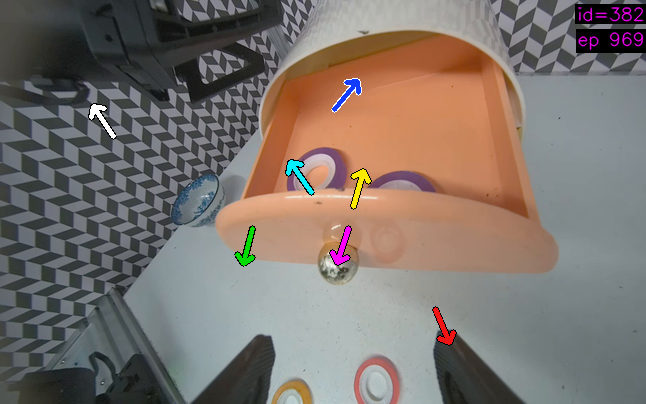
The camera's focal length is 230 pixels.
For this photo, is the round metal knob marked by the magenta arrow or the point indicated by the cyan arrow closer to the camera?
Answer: The round metal knob marked by the magenta arrow sits closer.
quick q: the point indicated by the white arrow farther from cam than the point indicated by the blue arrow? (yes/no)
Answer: yes
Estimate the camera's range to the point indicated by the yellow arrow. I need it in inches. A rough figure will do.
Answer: Around 7 in.
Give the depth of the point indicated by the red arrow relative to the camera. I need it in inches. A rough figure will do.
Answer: Approximately 3 in.
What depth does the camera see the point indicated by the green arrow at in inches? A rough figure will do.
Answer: Roughly 16 in.
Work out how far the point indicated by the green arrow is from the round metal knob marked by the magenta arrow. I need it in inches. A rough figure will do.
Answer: Just about 14 in.
